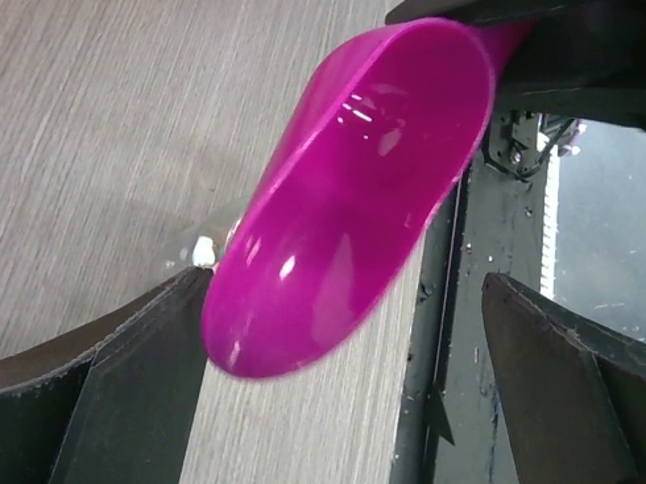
Camera-to-scoop at column 357, row 186 range? A rough figure will do. 17 centimetres
distance camera the point at column 114, row 244
A rough figure will do. 30 centimetres
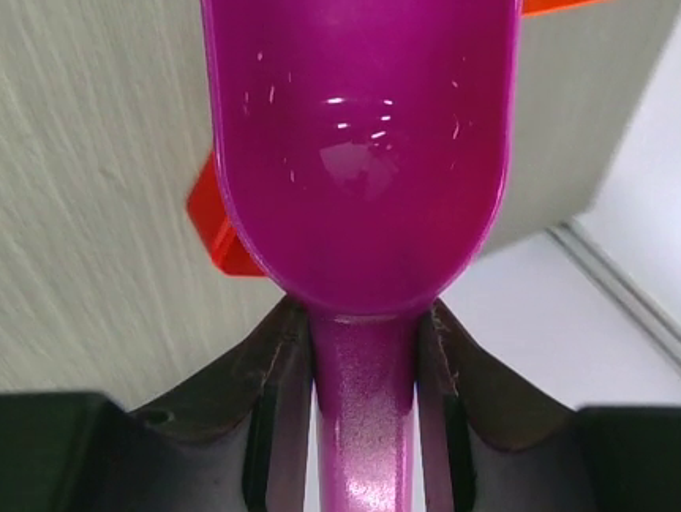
Camera-to-magenta scoop at column 361, row 54 range? A rough figure will do. 13 centimetres
distance camera the point at column 120, row 168
A rough figure will do. 40 centimetres
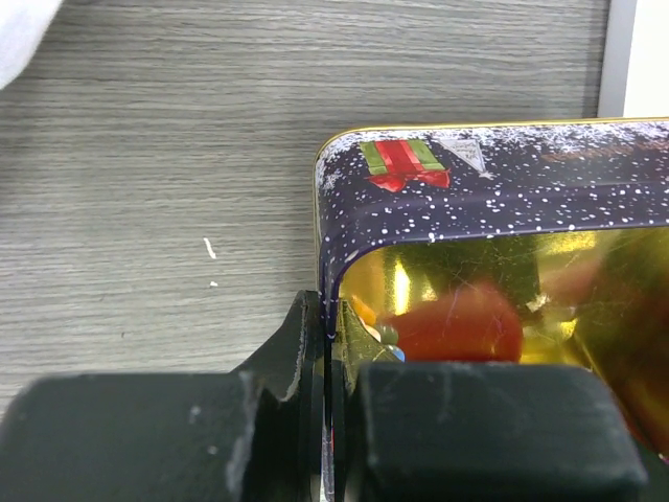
Camera-to-rectangular metal tin at column 491, row 178 range? A rough figure will do. 12 centimetres
distance camera the point at column 356, row 62
A rough figure will do. 19 centimetres
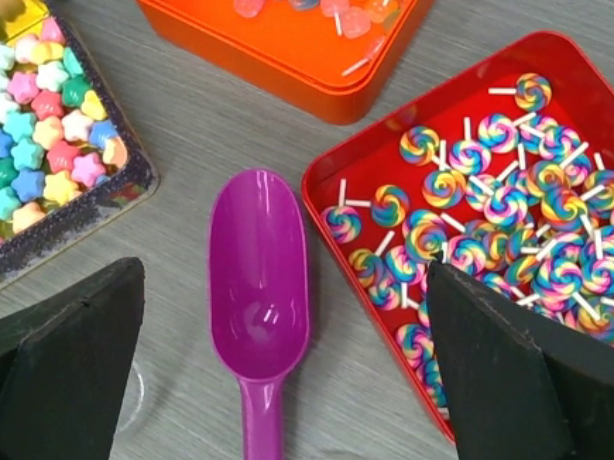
Camera-to-purple scoop at column 259, row 280 range? A rough figure will do. 34 centimetres
distance camera the point at column 474, row 124
A rough figure will do. 37 centimetres
